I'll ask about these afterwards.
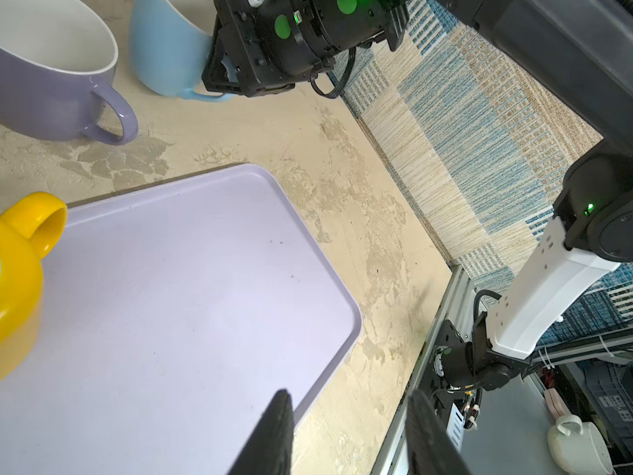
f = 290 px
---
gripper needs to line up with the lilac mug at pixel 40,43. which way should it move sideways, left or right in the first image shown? left
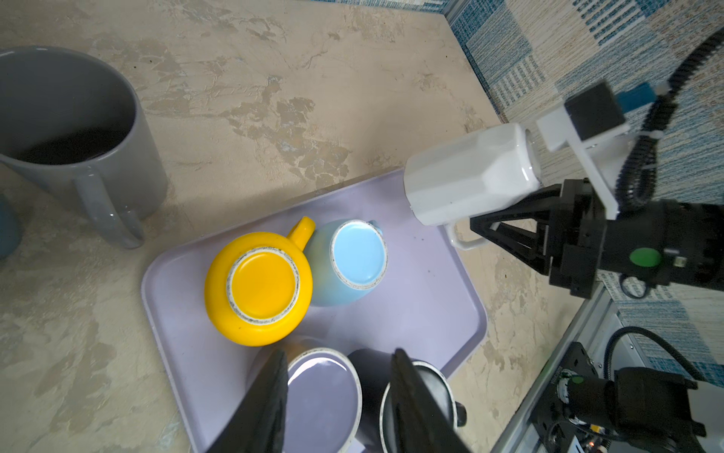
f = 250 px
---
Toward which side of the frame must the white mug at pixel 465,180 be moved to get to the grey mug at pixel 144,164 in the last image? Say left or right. left
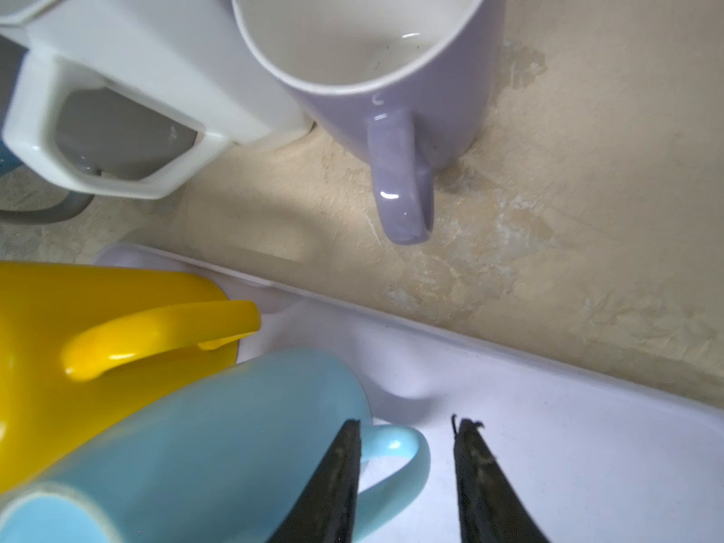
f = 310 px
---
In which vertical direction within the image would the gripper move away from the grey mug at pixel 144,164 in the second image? down
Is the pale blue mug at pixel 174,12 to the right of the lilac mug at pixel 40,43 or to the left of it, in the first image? right
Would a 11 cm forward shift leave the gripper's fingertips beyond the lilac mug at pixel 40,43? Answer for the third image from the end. no
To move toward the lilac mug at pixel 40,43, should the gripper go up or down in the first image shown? up
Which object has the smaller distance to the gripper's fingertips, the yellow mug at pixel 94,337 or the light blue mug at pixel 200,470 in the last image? the light blue mug
